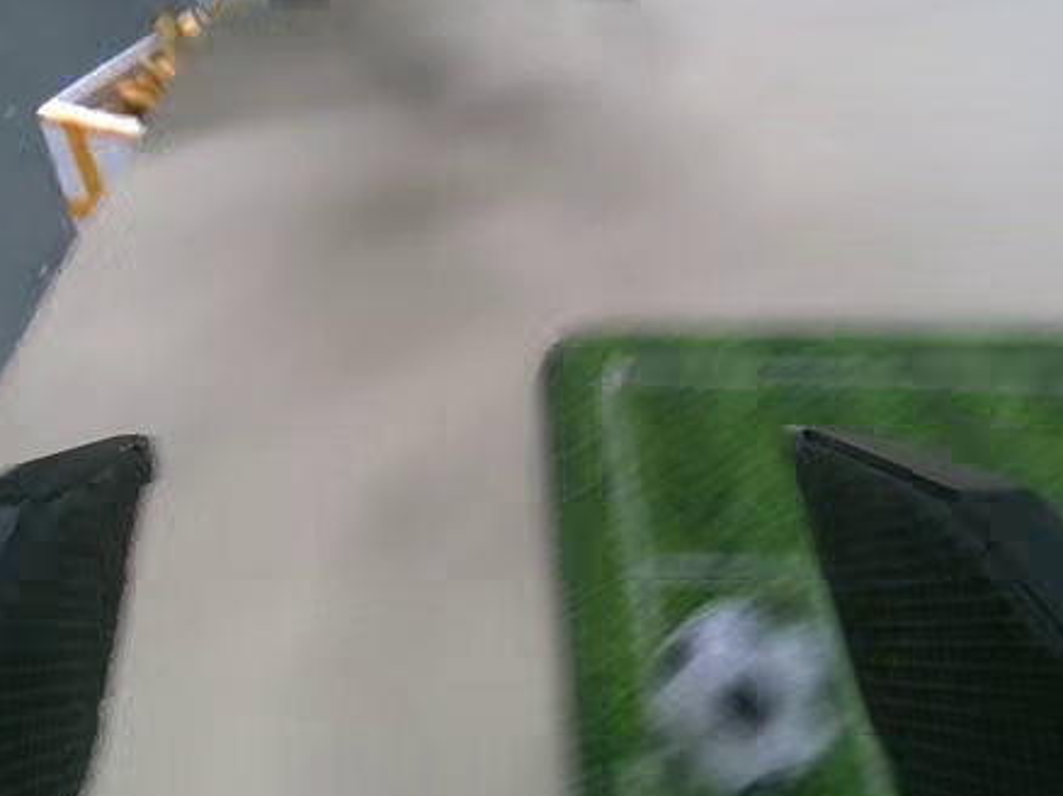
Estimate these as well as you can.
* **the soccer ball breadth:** 0.025 m
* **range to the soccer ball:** 0.131 m
